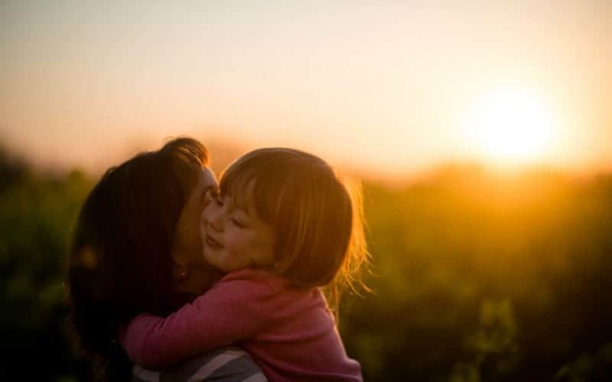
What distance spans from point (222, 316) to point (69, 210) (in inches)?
158

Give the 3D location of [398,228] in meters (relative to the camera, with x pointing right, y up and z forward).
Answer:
(0.94, -0.39, 7.13)

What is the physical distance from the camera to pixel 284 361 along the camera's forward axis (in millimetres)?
2322

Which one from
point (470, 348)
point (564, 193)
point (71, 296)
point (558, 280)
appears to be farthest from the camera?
point (564, 193)

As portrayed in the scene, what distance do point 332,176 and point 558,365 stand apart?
13.6 feet

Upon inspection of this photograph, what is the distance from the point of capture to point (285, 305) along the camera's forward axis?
7.64 ft

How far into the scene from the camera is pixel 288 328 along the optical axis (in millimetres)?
2328

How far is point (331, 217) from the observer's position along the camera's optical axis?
2.36 meters

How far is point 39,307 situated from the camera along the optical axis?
15.9 ft

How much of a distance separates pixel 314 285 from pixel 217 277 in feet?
1.20

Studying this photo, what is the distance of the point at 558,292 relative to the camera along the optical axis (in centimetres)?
695

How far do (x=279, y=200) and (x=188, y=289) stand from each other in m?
0.53

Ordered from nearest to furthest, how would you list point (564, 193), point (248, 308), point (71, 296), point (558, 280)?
point (248, 308)
point (71, 296)
point (558, 280)
point (564, 193)

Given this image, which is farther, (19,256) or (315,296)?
(19,256)

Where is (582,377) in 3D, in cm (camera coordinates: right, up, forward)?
(165, -111, 415)

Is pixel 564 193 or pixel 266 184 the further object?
pixel 564 193

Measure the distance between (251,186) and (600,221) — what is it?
6420 millimetres

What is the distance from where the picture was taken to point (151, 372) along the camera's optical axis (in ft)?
7.66

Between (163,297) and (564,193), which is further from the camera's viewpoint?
(564,193)

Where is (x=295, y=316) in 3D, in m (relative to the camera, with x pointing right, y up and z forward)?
(-0.03, -0.43, 2.36)

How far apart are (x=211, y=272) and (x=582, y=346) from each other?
4.85 metres

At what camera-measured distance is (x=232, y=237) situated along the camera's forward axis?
7.51ft

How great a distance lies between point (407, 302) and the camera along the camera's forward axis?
588cm
